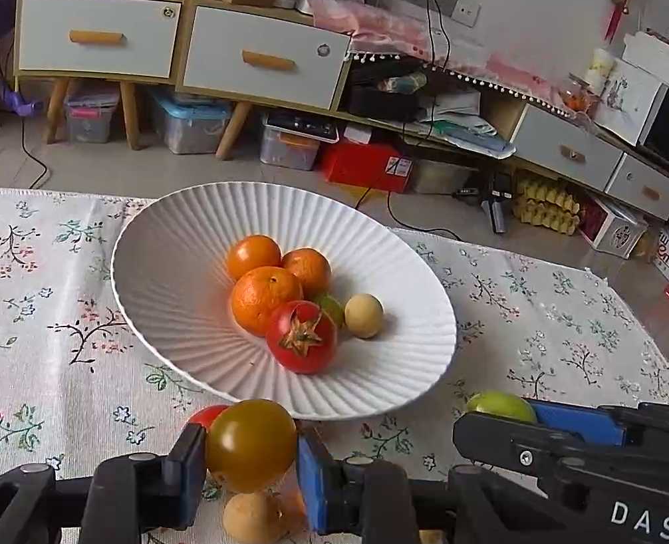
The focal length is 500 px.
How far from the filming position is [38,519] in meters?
0.07

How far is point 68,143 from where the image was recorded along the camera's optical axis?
42.54 inches

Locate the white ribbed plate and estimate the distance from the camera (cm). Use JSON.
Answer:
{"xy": [165, 280], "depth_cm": 27.9}

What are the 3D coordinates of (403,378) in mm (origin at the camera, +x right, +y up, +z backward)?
(38, -57, -264)

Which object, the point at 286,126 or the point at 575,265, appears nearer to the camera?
the point at 286,126

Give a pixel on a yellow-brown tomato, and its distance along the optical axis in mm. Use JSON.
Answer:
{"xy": [250, 443], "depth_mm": 136}

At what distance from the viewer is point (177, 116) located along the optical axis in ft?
3.69

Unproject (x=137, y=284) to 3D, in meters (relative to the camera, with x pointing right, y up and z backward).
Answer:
(-0.107, -0.006, -0.256)

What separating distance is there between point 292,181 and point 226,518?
110.7 cm

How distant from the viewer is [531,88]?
127.8 centimetres

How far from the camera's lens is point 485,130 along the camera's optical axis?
131.0 cm

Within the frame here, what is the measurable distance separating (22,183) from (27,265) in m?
0.79

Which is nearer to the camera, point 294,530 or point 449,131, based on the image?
point 294,530

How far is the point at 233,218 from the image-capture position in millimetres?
346

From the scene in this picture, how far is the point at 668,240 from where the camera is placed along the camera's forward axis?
1777 millimetres

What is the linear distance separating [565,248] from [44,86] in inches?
63.20

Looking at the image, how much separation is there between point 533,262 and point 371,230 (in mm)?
249

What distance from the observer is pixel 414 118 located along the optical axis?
1.25 meters

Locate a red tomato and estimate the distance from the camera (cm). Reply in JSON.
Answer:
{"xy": [302, 337], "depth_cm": 24.2}

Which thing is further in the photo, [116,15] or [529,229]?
[529,229]
